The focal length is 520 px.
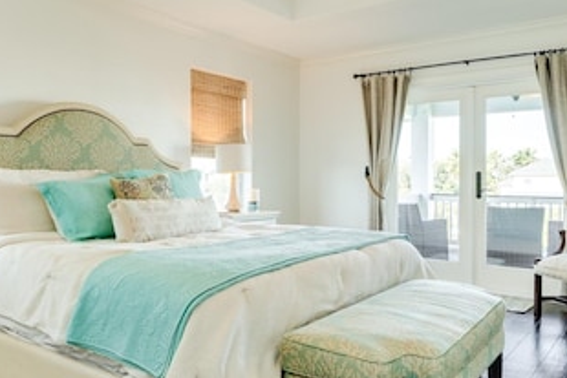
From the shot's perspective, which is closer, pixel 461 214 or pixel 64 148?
pixel 64 148

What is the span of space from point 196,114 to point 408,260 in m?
2.67

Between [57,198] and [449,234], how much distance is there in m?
3.93

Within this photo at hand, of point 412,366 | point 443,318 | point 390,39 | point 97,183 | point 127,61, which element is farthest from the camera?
point 390,39

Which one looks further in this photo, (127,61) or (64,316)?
(127,61)

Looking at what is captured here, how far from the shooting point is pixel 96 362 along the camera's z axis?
2037 mm

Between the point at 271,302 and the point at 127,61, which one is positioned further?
the point at 127,61

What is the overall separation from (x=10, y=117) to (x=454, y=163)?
4.09m

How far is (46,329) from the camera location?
2163 millimetres

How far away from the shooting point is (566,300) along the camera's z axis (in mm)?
4262

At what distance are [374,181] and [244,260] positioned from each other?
366cm

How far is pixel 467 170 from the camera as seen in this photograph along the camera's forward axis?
532cm

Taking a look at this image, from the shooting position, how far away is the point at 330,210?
20.2ft

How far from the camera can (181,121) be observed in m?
4.75

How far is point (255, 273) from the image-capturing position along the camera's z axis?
2042 mm

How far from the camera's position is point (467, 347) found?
2079mm

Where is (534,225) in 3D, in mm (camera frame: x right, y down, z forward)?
(2297, 335, 5043)

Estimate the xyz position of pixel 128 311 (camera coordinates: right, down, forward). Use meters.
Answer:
(-0.58, 0.45, 1.90)

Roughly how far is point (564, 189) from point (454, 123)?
1166 mm

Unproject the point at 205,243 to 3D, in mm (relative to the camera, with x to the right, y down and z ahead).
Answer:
(-426, 293, 2772)

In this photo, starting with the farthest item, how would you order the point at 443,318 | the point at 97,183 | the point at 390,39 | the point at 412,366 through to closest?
the point at 390,39
the point at 97,183
the point at 443,318
the point at 412,366

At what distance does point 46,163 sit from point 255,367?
92.9 inches

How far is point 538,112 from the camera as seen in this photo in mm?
4978
